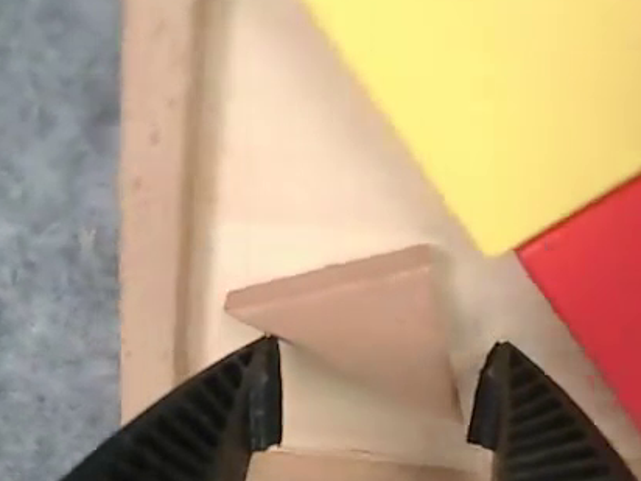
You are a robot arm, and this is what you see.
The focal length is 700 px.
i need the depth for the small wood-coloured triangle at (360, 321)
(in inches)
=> 4.6 in.
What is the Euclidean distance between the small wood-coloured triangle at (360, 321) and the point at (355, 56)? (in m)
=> 0.044 m.
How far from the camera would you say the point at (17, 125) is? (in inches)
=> 4.4 in.
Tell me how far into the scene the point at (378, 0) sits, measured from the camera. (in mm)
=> 94 mm.
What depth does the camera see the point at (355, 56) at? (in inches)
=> 3.8 in.
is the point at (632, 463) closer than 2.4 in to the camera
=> No.
